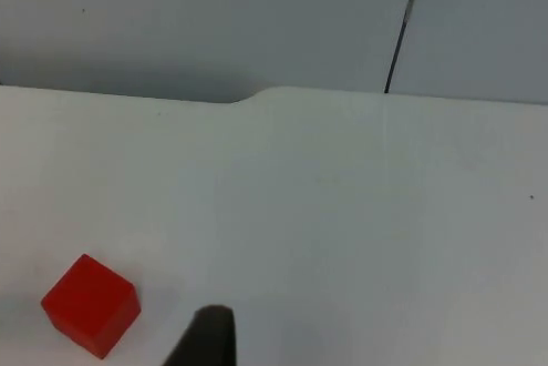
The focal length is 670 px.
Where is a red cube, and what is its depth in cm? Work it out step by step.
Pixel: (91, 305)
Edges: (60, 279), (125, 331)
Size in the image = √((125 - 60)² + (331 - 279)²) = 83 px
Real size ≈ 6.3 cm
Depth = focal length · real size / size in the image = 670 · 6.3 / 83 = 50.9 cm
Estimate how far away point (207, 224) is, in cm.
58.2
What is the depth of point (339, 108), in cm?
66.2
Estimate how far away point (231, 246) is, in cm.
57.0
